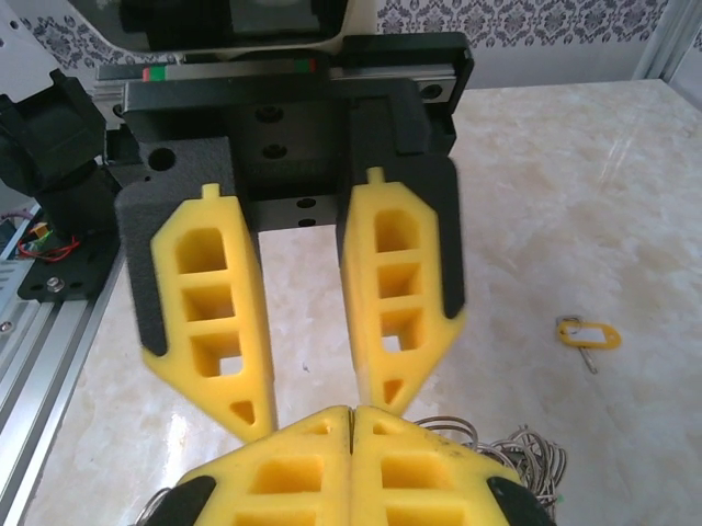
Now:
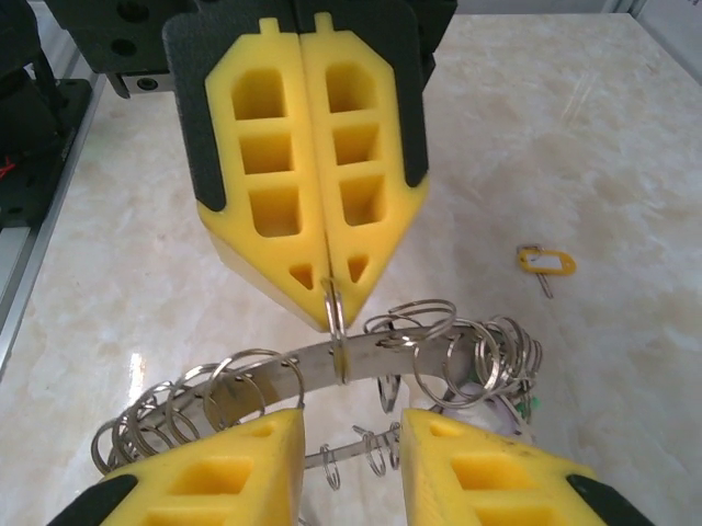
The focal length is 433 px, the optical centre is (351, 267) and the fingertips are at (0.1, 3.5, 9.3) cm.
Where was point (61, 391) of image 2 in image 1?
[104, 464]
